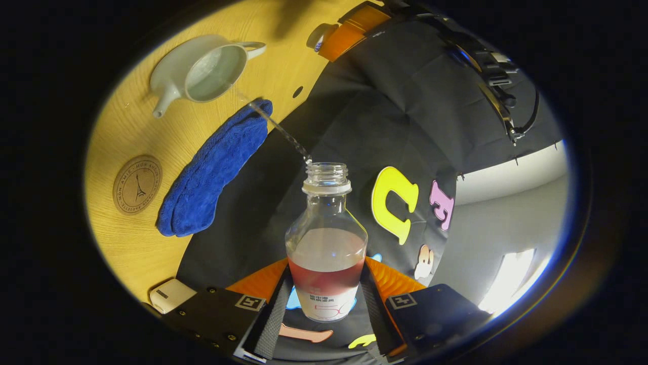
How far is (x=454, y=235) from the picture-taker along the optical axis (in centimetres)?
176.5

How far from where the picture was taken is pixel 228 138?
24.8cm

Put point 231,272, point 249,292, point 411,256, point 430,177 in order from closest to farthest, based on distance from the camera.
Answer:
point 249,292 < point 231,272 < point 411,256 < point 430,177

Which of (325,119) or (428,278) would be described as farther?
(428,278)

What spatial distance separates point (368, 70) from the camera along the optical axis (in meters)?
0.489

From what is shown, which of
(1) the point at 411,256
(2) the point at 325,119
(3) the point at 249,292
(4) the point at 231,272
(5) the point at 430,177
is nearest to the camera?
(3) the point at 249,292

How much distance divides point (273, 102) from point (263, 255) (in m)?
0.501

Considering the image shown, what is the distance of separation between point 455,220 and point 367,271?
2920 millimetres

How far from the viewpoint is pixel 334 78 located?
0.508 m

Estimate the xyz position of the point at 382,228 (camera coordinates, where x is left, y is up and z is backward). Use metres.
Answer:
(-0.241, -0.200, -0.620)

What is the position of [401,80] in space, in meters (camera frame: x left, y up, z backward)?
(-0.343, 0.540, -0.512)

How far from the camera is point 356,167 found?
0.638m

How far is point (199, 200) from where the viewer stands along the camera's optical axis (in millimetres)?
242

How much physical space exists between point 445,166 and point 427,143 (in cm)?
29.6

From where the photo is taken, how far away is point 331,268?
0.091 metres

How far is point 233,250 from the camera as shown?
1.285 ft

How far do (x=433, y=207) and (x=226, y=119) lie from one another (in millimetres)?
1074

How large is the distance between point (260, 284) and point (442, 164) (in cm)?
116.5

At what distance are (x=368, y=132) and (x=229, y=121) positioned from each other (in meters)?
0.532

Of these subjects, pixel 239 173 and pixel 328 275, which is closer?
pixel 328 275

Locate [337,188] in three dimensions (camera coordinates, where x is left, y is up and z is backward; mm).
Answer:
(-8, -1, -100)

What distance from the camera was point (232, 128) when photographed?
9.69 inches
